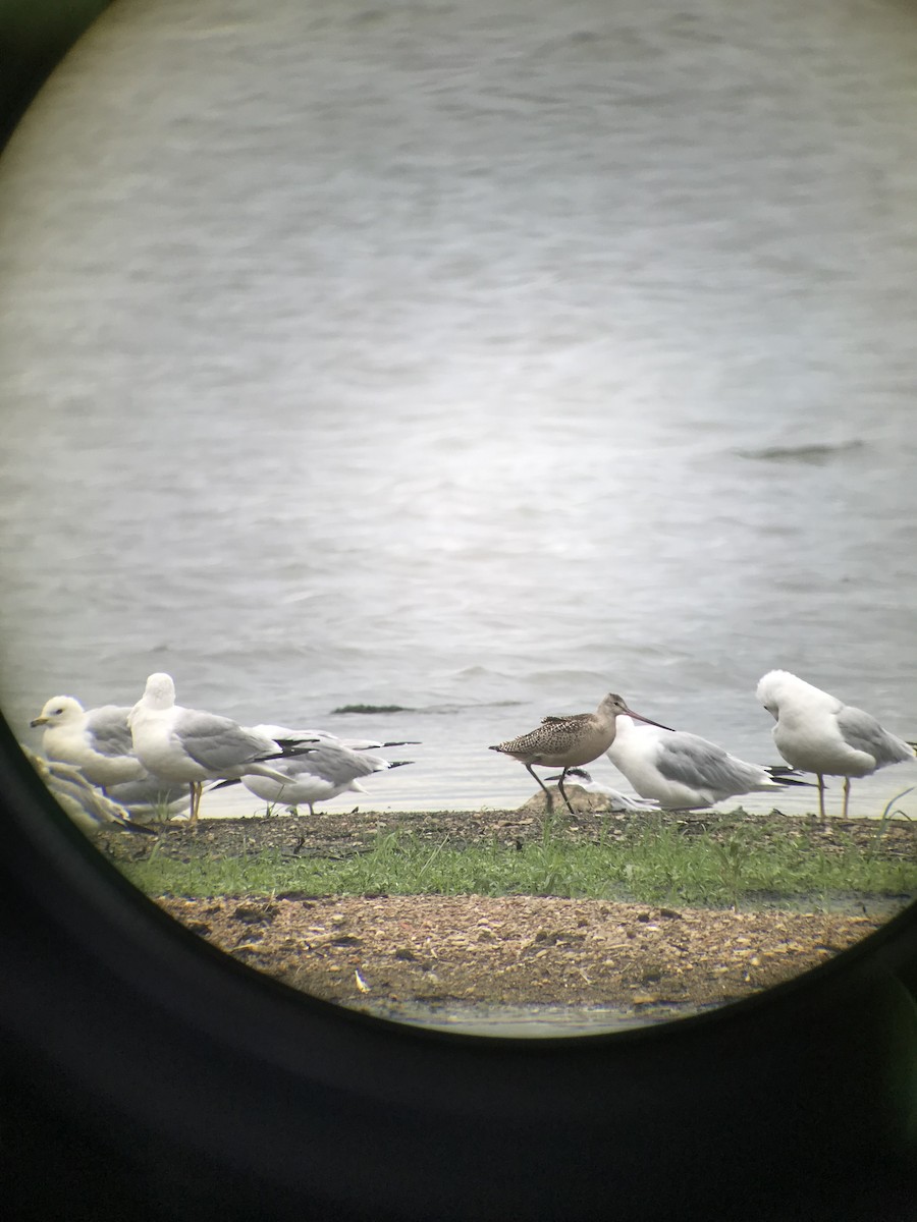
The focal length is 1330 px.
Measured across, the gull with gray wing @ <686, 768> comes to 0.15 metres.
